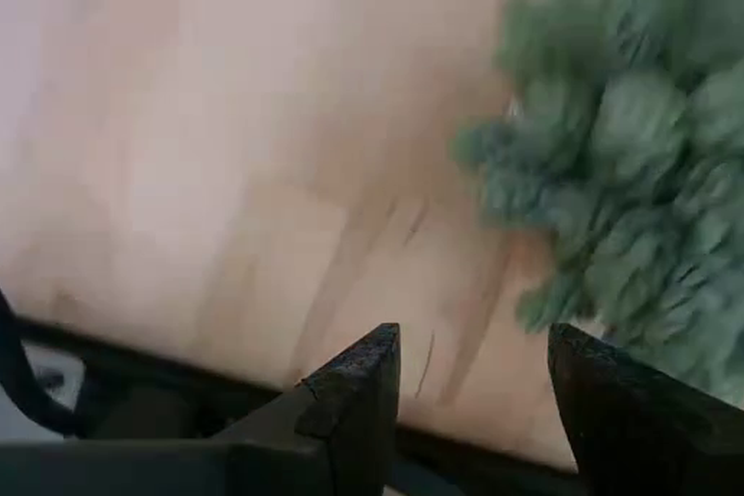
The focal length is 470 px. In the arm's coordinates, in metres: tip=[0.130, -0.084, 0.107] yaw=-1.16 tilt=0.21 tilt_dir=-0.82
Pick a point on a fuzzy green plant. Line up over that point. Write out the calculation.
Fuzzy green plant: pixel (715, 172)
Where the gripper would land: (411, 239)
Error right in the picture ≈ 0.091 m
Error up in the picture ≈ 0.034 m
Picture right, in the arm's axes = (cos(yaw), sin(yaw)) = (cos(-1.16), sin(-1.16)) = (0.399, -0.917)
Picture up, in the arm's axes = (-sin(yaw), cos(yaw)) = (0.917, 0.399)
Move = error right × picture right + error up × picture up = 0.091 × (0.399, -0.917) + 0.034 × (0.917, 0.399) = (0.067, -0.070) m
New position = tip + move = (0.130, -0.084) + (0.067, -0.070) = (0.197, -0.154) m
Distance to move = √(0.067² + (-0.070)²) = 0.097 m
Lined up before the move (within 0.02 m)? 0.097 ≥ 0.02, so no
